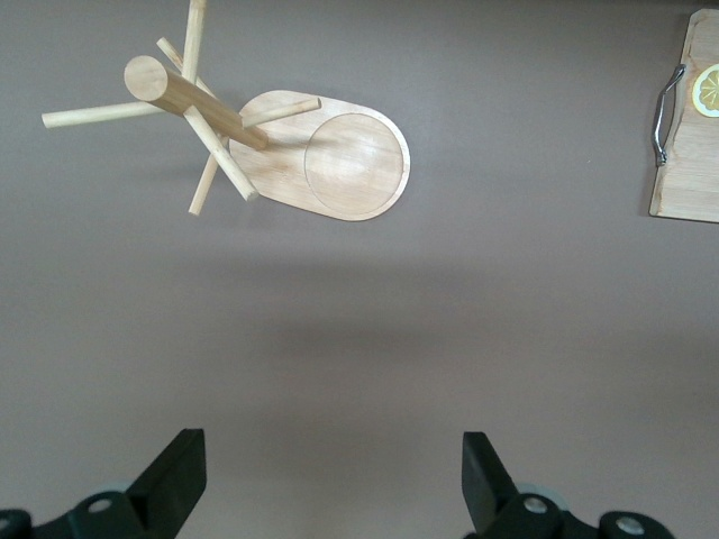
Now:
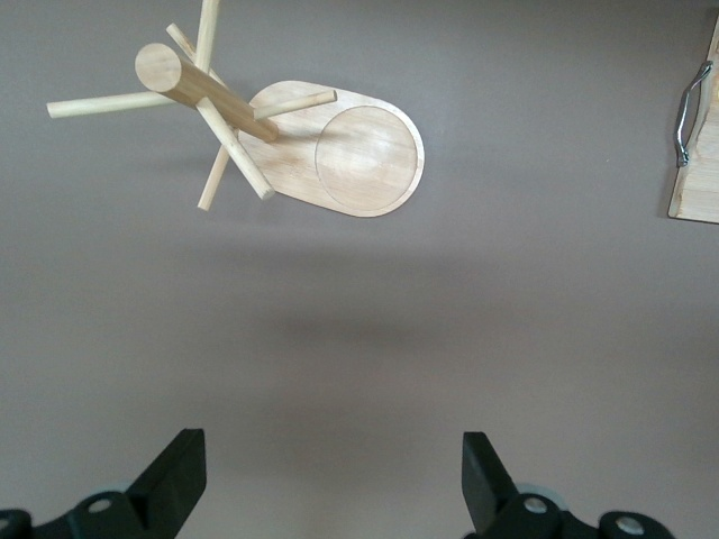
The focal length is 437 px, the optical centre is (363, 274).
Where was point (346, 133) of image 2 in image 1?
[334, 139]
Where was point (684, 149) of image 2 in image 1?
[662, 150]
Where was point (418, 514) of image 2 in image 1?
[413, 514]
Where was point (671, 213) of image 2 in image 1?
[652, 212]
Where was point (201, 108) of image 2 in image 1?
[188, 116]
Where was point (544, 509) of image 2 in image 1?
on the gripper
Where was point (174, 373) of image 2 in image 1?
[170, 377]
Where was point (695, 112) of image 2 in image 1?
[672, 114]
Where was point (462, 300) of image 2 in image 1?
[451, 300]
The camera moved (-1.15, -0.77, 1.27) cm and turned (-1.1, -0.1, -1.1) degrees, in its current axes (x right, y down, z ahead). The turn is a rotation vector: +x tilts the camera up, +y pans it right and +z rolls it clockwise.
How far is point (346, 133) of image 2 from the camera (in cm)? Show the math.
In image 1: (334, 139)
Lens distortion: small
With the camera's turn undone = (334, 139) rotated by (1.1, 0.1, 1.1) degrees = (337, 129)
Shift in x = 337 - 346 = -9 px, too small to triangulate
Depth by eye ≈ 50.0 cm
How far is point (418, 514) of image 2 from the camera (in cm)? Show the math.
In image 1: (413, 514)
Lens distortion: small
With the camera's turn undone = (413, 514) rotated by (1.1, 0.1, 1.1) degrees = (409, 504)
Shift in y = 504 - 514 = -10 px
Pixels from centre = 504 - 274 = 230 px
Depth = (focal length * move down - pixels from centre * move ahead) / shift = (437 * (-0.77) - 230 * 1.27) / (-10) = (-336.49 - 292.1) / (-10) = -628.59 / (-10) = 62.9 cm
